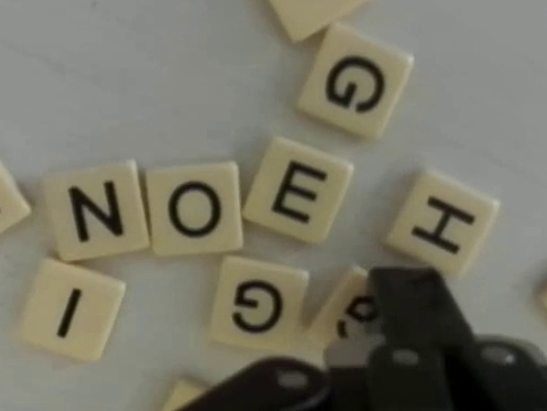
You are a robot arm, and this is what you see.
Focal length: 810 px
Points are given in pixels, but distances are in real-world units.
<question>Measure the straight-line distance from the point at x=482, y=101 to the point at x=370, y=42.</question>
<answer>Approximately 28 mm</answer>
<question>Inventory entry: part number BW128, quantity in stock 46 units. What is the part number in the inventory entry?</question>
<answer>The part number is BW128.</answer>
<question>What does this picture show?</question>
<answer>Several letter tiles are scattered on a pale grey surface, with part of a black gripper at the bottom edge.</answer>
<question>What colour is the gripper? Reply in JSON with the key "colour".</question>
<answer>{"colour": "black"}</answer>
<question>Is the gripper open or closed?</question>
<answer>It looks closed</answer>
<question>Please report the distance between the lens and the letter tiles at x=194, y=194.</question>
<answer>Approximately 164 mm</answer>
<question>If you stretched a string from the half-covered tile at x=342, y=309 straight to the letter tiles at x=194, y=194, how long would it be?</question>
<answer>Approximately 41 mm</answer>
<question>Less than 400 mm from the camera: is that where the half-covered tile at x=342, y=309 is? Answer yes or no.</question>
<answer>Yes</answer>
